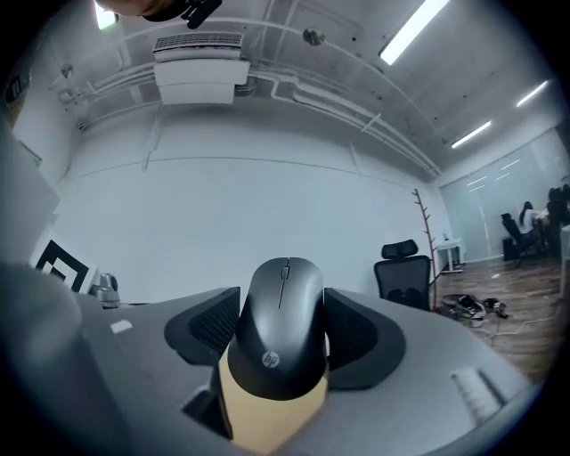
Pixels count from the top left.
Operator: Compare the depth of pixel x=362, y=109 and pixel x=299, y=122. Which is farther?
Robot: Pixel x=299, y=122.
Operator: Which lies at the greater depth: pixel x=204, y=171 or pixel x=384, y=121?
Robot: Pixel x=384, y=121.
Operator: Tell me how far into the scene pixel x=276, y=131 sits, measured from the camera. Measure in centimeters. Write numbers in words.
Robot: One hundred forty-four centimetres.
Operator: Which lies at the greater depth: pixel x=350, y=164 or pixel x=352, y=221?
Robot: Pixel x=350, y=164.
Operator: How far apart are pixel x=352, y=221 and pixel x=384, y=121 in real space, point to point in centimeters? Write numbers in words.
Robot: One hundred fifty-one centimetres.
